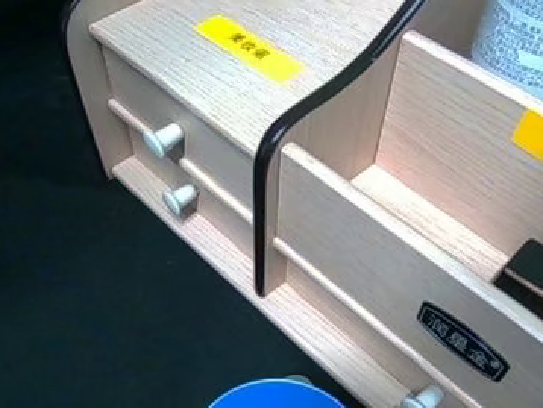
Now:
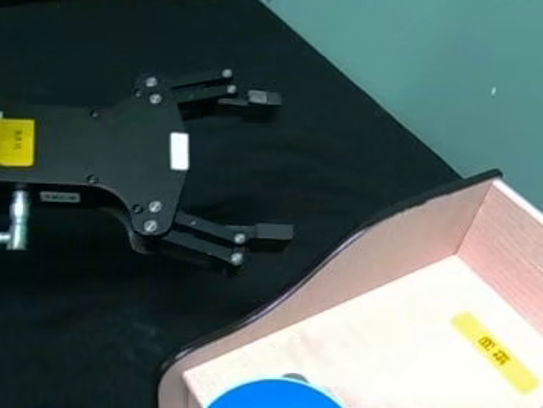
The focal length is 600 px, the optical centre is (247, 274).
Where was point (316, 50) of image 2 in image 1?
out of view
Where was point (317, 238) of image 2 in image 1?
out of view
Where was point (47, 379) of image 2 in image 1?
out of view
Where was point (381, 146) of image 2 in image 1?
out of view
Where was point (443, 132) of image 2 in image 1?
out of view
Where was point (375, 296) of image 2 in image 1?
out of view
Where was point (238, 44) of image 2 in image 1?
out of view
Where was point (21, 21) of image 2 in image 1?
out of view
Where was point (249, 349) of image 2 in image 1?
out of view
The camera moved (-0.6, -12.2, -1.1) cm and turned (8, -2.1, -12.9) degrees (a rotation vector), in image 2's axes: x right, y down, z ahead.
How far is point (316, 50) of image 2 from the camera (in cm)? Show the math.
Match in image 1: out of view, so can't triangulate
Depth by eye ≈ 66.3 cm
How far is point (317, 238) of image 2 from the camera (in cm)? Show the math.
Match in image 1: out of view, so can't triangulate
Depth by eye ≈ 46.1 cm
